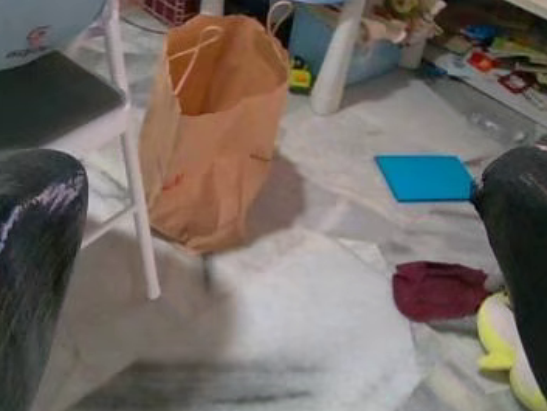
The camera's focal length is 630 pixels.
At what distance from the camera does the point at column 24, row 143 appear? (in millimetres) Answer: The point at column 24, row 143 sits about 668 mm away.
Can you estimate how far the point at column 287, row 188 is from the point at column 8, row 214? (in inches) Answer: They're about 46.6 in apart.
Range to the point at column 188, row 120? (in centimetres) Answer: The depth is 89.7 cm.
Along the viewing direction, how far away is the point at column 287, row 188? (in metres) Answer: About 1.252 m from the camera.
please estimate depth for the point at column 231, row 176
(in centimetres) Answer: It's roughly 106.5 cm from the lens.
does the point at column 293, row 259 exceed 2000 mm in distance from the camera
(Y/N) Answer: N.
